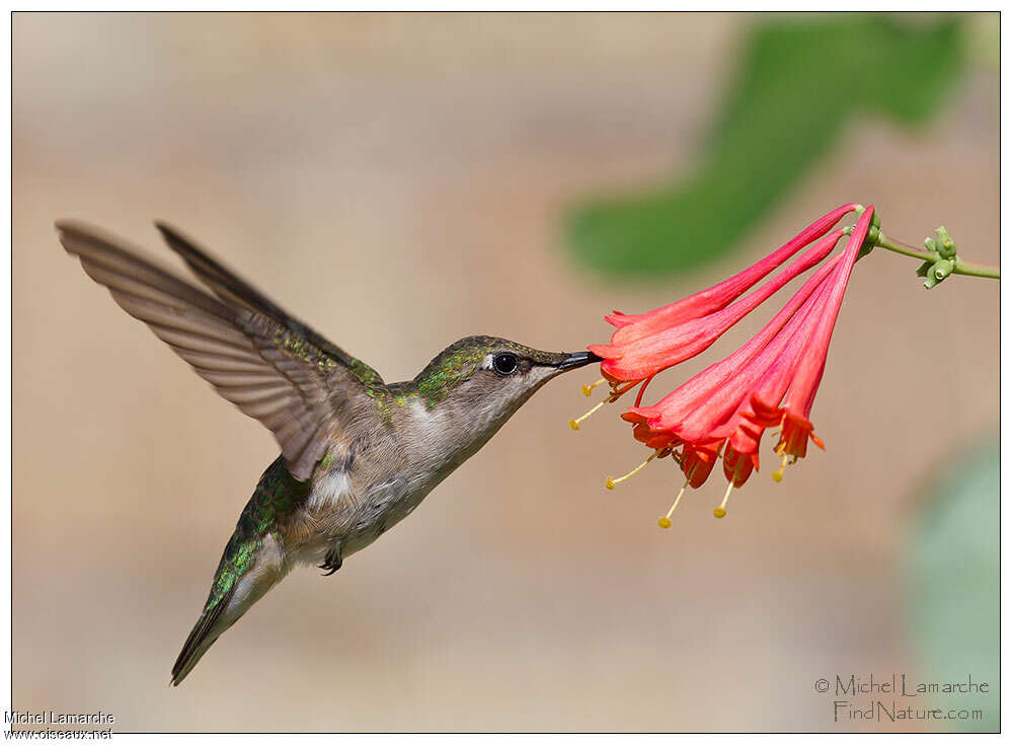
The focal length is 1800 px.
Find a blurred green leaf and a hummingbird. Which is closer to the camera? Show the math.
Blurred green leaf: pixel (771, 136), depth ≈ 34.7 cm
Hummingbird: pixel (311, 416), depth ≈ 30.0 cm
Depths: 30.0 < 34.7
Answer: hummingbird
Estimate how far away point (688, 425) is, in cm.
24.9
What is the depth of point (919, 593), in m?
0.36
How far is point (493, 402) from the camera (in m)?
0.29
